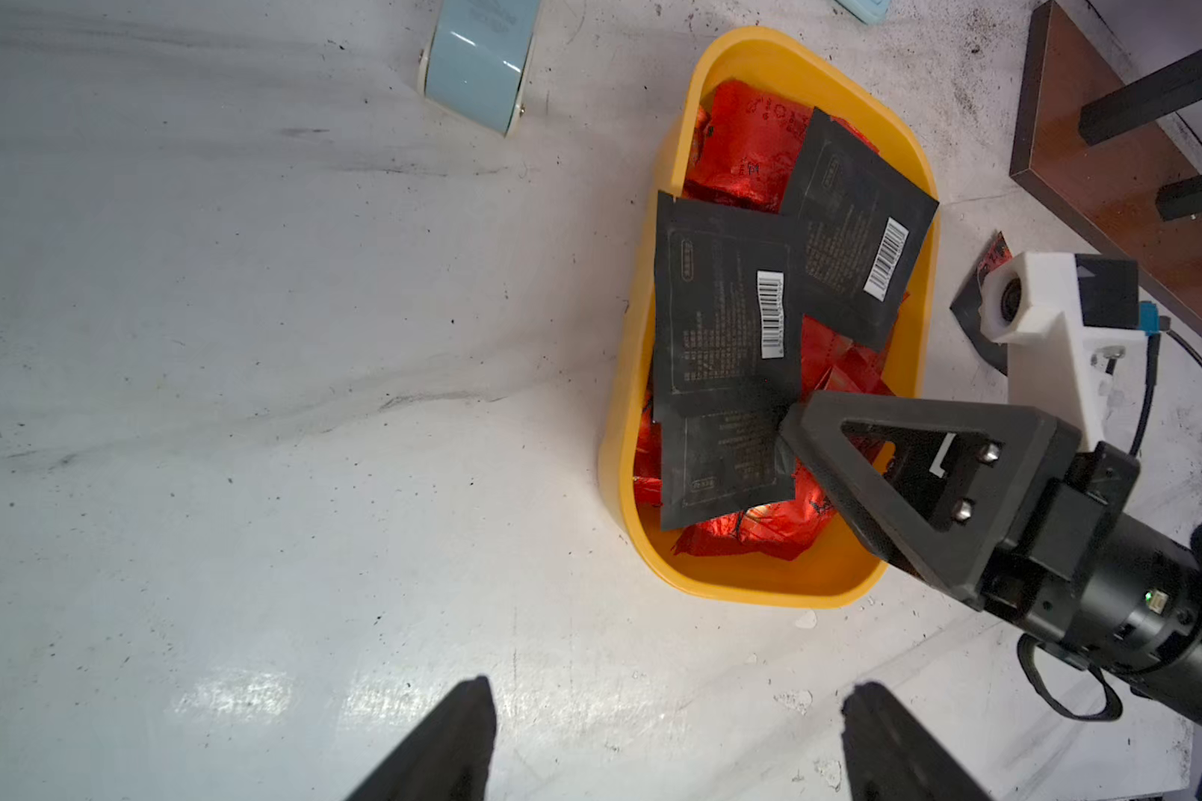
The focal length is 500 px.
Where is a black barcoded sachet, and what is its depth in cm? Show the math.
Location: (864, 209)
Edge pixels: (816, 319), (877, 154)
Size in pixels = √((877 − 816)² + (319 − 154)²) = 176 px
Real size ≈ 8.0 cm
Depth = focal length × real size / size in pixels = 500 × 8.0 / 176 = 22.7 cm
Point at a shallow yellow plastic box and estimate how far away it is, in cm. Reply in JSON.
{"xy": [834, 586], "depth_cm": 25.2}
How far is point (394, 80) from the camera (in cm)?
22.0
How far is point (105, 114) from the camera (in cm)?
17.9
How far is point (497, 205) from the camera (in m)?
0.239
